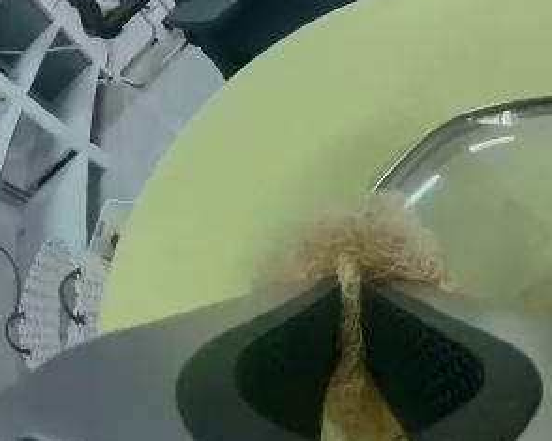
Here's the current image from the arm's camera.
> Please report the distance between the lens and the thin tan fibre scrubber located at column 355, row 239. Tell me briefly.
That's 11.4 cm.
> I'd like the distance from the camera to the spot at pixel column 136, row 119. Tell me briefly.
164.5 cm, roughly.
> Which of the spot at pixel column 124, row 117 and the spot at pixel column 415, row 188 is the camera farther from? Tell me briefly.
Farther: the spot at pixel column 124, row 117
